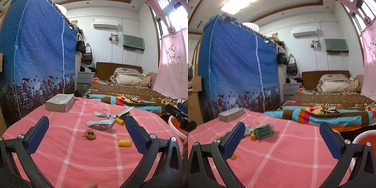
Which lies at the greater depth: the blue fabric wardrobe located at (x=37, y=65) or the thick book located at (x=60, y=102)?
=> the blue fabric wardrobe
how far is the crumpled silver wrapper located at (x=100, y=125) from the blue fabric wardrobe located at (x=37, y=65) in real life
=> 76.1 centimetres
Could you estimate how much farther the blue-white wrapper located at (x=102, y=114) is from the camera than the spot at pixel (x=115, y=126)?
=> 5.9 centimetres
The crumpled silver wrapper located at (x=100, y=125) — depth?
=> 23.7 centimetres
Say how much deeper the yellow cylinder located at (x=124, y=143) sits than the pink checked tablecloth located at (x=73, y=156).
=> 2.9 centimetres
